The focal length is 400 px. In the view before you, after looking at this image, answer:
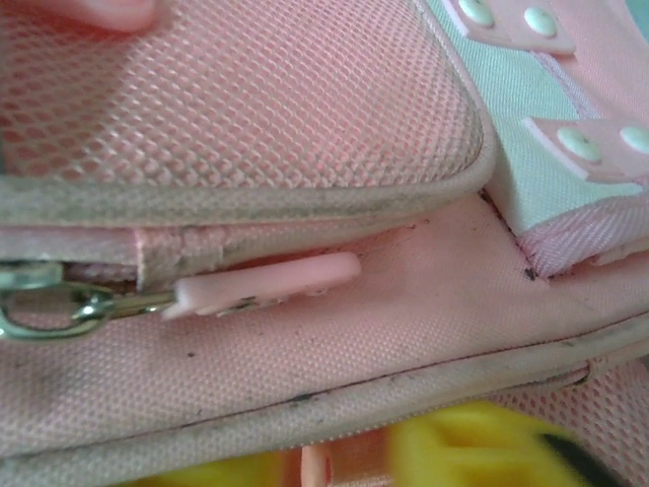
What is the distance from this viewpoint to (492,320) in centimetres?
8.3

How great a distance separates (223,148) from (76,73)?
2.4 centimetres

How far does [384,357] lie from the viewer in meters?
0.072

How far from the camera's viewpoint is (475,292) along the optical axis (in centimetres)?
8.6

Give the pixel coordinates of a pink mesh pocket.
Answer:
[234,91]

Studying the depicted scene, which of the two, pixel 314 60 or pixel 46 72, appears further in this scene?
pixel 314 60

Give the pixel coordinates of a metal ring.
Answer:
(30, 303)

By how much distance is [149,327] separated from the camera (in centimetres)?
6.4

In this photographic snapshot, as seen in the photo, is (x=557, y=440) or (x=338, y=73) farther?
(x=338, y=73)

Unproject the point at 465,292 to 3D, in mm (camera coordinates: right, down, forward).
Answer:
(30, 10, 85)

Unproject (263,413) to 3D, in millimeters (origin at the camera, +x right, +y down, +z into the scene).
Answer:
(-10, 26, 62)

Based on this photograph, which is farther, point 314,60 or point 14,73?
point 314,60

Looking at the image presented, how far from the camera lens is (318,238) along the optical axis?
6.9 cm

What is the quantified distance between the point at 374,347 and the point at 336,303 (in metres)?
0.011

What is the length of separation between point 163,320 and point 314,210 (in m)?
0.031

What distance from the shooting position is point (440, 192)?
80mm

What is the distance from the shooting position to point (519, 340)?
8.4 centimetres

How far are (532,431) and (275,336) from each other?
45mm

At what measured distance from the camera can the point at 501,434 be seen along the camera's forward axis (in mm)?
63
